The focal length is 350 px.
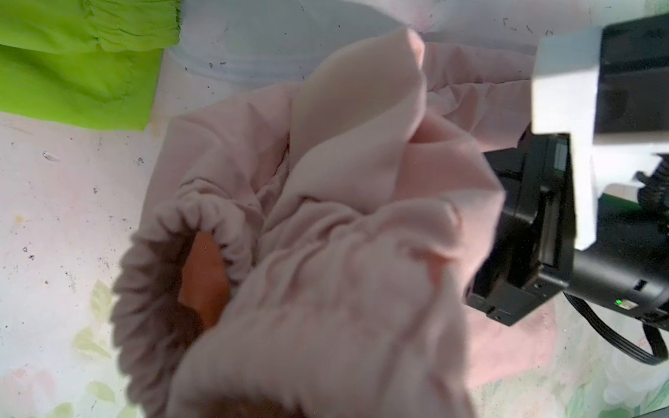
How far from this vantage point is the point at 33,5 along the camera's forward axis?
0.16 m

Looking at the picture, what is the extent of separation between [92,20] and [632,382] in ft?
2.52

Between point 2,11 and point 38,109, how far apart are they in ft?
0.17

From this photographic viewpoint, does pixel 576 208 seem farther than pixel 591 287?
No

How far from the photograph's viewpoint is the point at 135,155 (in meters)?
0.23

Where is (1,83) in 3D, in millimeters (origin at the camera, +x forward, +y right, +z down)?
(177, -199, -71)

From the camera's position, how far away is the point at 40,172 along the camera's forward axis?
0.680 ft

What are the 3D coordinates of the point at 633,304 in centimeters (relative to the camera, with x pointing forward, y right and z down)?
(20.4, 14.8, 4.5)

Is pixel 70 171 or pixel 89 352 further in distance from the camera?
pixel 89 352

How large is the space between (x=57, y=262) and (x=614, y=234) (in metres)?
0.34

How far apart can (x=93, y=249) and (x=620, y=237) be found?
0.32 m

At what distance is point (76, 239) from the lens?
8.85 inches

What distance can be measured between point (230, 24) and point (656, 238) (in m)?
0.28

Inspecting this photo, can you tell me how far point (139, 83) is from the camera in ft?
0.70

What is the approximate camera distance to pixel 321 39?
27.9 centimetres

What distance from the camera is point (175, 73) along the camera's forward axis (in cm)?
23.4

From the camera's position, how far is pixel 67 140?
0.691 ft

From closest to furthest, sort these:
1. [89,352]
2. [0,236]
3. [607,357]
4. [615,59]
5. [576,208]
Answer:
[615,59], [576,208], [0,236], [89,352], [607,357]

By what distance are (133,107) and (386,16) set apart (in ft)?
0.71

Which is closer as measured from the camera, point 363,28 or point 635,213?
point 635,213

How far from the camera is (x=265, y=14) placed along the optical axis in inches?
10.02

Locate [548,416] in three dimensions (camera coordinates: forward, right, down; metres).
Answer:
(0.515, 0.276, 0.255)

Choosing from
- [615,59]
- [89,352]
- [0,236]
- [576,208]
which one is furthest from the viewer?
[89,352]
